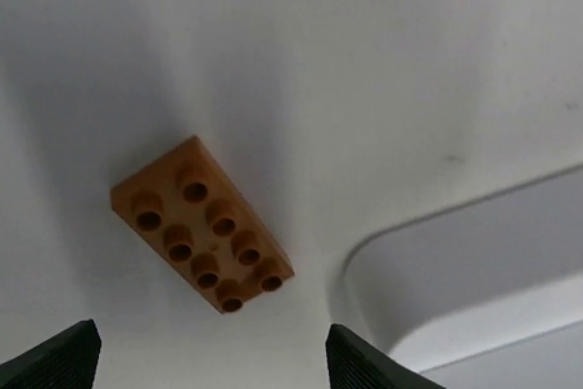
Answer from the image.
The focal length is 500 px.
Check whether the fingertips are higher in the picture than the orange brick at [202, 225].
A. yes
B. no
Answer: B.
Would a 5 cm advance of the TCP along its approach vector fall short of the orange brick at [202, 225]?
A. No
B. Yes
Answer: A.
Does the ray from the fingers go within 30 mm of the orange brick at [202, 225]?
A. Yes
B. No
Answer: A.
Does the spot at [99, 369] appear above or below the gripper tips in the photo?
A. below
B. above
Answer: A.
